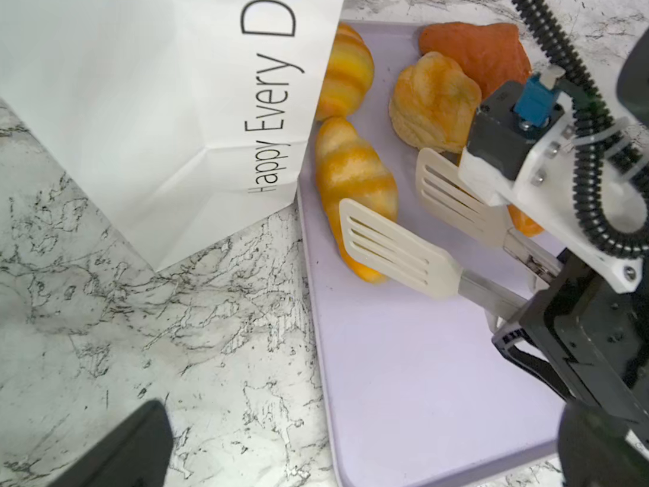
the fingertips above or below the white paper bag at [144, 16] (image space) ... below
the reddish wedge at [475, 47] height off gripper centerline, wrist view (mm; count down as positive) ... -37
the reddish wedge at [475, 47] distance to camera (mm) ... 379
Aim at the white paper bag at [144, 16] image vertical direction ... up
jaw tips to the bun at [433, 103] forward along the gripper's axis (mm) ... 277
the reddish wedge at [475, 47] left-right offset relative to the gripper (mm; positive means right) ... 115
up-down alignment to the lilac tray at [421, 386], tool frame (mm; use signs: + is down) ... 171
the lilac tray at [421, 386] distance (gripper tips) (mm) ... 232
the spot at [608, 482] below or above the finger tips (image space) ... below
